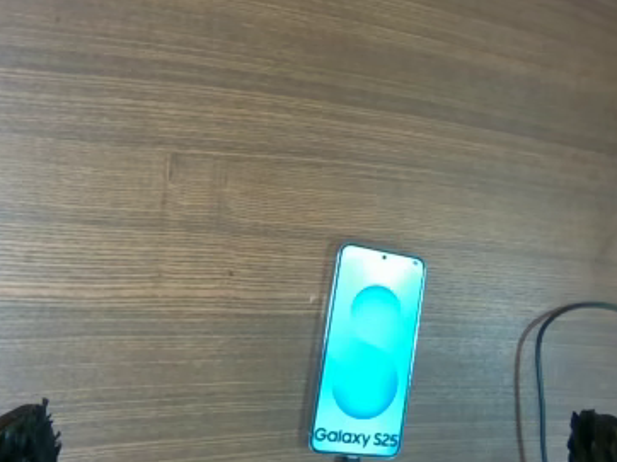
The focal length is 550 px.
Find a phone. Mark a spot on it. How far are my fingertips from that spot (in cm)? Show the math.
Where the fingertips would meet: at (317, 439), depth ≈ 9.5 cm
Phone: at (365, 375), depth ≈ 39.2 cm
Forward = object depth - fingertip depth = 39.2 - 9.5 = 29.7 cm
Right of the fingertips ≈ 3.1 cm
Down from the fingertips ≈ 6.0 cm
Straight-line distance = sqrt(forward^2 + right^2 + down^2) = sqrt(29.7^2 + 3.1^2 + 6.0^2) = 30.5 cm
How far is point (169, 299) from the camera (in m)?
0.35
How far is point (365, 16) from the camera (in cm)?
42.1
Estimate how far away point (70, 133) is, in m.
0.34
